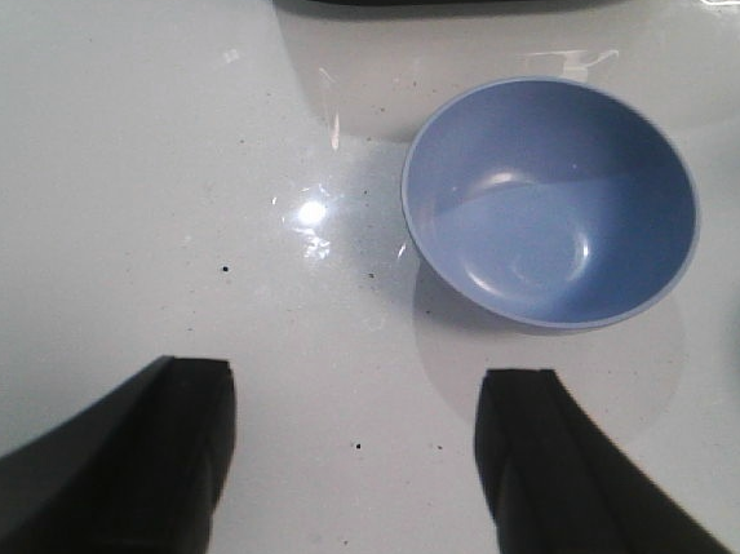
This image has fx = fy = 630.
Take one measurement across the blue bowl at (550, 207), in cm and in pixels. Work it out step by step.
Physical size ≈ 13.2 cm
Edge pixels: (416, 137), (683, 270)
Size in the image = sqrt((683 - 416)^2 + (270 - 137)^2) = 298 px
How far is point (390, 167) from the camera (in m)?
0.369
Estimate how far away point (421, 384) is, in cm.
31.2
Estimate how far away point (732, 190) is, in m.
0.358
